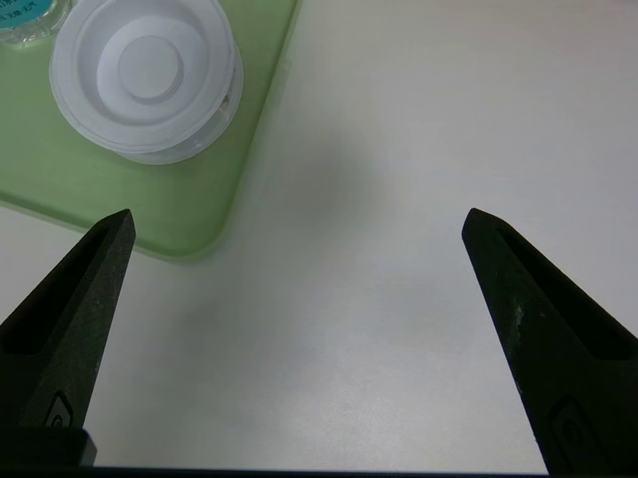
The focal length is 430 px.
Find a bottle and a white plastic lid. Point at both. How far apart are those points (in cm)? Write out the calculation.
Bottle: pixel (21, 20), depth ≈ 25.6 cm
White plastic lid: pixel (142, 62), depth ≈ 25.2 cm
Offset across the image ≈ 7.9 cm
Depth offset = 25.6 - 25.2 = 0.4 cm
Distance = √(offset across the image² + depth offset²) = √(7.9² + 0.4²) = 7.9 cm
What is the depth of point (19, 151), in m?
0.28
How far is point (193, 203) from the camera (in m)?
0.27
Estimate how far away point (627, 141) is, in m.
0.25
